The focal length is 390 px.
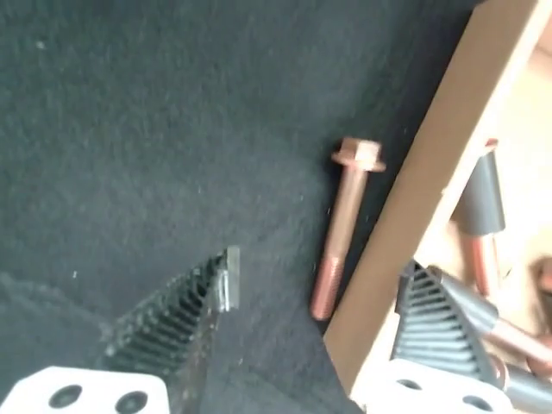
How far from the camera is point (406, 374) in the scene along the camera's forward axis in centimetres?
7.7

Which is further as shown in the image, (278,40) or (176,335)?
(278,40)

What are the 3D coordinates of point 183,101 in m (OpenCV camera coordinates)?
(-0.038, -0.042, 0.158)

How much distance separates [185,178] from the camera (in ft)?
0.529

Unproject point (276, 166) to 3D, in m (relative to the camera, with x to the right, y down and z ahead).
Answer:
(-0.001, -0.016, 0.164)

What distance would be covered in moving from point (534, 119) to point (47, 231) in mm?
214

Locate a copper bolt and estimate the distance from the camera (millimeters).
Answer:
(345, 226), 165 millimeters

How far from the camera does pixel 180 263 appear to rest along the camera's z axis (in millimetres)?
165

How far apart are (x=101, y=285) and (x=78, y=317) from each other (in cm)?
1.6

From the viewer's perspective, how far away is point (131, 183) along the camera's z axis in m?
0.160

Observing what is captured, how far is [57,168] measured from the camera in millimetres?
157

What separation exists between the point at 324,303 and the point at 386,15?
125mm

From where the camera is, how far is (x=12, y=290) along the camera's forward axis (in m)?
0.160

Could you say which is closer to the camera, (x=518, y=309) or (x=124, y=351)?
(x=124, y=351)

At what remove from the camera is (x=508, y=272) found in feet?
0.596

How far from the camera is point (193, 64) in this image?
15.7cm
